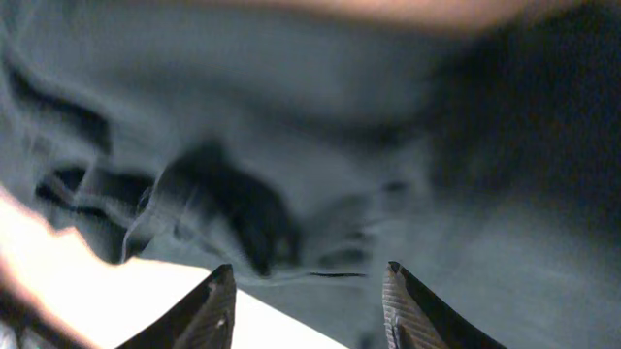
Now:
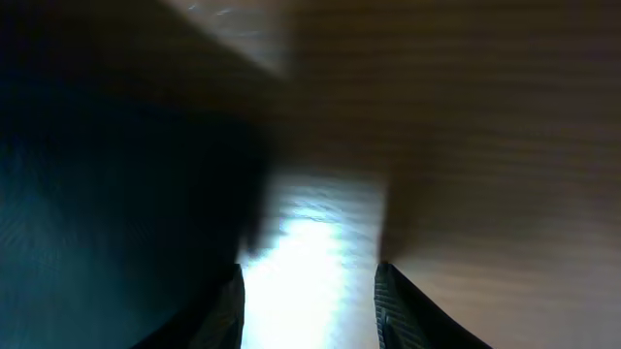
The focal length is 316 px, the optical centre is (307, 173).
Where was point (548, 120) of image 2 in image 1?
out of view
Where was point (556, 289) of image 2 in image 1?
out of view
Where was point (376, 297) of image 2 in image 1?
on the gripper
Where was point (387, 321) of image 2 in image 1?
on the gripper
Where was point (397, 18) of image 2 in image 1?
out of view
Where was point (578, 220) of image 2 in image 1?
out of view
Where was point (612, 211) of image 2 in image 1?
out of view
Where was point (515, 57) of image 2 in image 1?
out of view
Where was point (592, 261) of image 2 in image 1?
out of view
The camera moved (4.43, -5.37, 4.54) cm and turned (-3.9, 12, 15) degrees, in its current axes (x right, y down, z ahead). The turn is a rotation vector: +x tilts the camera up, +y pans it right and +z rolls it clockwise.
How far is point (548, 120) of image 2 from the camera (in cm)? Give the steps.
Match in image 1: out of view, so can't triangulate
Depth ≈ 7.8 cm
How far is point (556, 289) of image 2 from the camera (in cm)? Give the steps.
Match in image 1: out of view, so can't triangulate
Depth ≈ 9.8 cm
